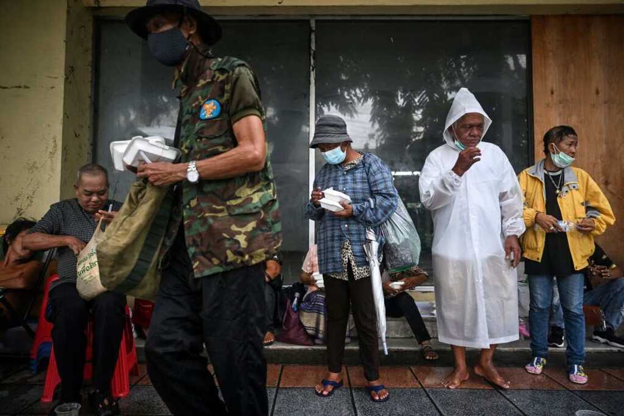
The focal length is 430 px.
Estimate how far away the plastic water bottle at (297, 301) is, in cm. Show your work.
Edge pixels: (297, 292), (295, 311)
Real size: about 17.9 cm
Size in the image = sqrt((297 - 295)^2 + (311 - 292)^2) = 19 px
Depth = focal length * real size / size in the image = 430 * 17.9 / 19 = 405.1 cm
